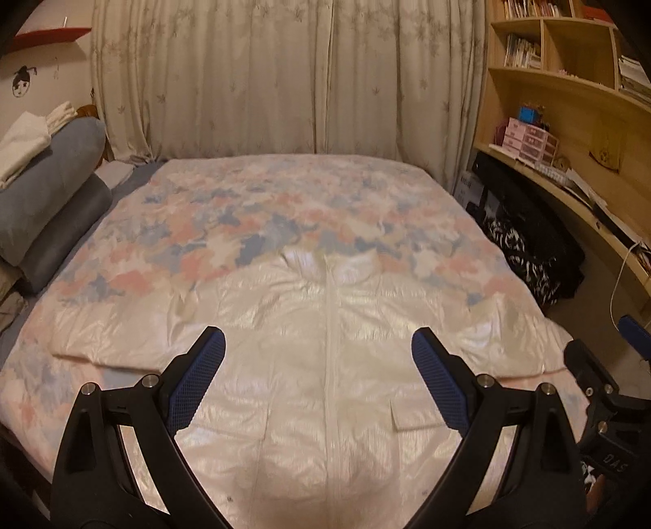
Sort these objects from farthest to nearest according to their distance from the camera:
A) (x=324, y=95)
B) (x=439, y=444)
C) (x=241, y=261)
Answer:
(x=324, y=95), (x=241, y=261), (x=439, y=444)

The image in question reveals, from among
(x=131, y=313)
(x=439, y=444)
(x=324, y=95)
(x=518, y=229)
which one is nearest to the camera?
(x=439, y=444)

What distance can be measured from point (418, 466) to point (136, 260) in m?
0.848

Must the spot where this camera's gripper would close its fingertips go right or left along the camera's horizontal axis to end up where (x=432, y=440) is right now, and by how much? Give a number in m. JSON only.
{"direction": "right", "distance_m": 0.184}

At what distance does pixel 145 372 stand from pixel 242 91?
69.28 inches

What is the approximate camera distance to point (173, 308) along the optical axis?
0.486m

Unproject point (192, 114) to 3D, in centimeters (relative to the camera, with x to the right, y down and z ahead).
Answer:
(-98.3, -110.1, 146.6)

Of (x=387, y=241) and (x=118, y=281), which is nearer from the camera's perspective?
(x=118, y=281)

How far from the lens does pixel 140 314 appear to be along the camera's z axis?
0.457 meters

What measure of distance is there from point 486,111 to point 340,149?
1.086 meters

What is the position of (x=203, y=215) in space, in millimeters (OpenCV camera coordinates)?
(-432, -166, 820)

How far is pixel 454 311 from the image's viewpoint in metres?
0.530

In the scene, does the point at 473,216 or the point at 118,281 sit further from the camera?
the point at 473,216

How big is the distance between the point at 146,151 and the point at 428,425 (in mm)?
2364

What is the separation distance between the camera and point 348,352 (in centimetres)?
45.4

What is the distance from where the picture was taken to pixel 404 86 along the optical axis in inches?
52.23

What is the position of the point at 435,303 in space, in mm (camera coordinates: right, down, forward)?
(267, 100, 551)

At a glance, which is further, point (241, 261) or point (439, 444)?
point (241, 261)

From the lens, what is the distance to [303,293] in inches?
21.60

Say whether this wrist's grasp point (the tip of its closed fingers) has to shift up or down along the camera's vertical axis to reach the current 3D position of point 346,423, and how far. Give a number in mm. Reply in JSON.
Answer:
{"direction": "down", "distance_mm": 228}

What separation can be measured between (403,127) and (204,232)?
4.898 ft

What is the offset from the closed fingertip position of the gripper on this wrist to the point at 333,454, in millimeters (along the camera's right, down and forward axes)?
(15, 257, 168)

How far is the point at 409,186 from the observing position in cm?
113.8

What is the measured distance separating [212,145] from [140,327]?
5.293 ft

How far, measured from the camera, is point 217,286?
1.809ft

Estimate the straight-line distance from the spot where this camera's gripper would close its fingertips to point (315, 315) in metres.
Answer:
0.387

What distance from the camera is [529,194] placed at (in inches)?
38.97
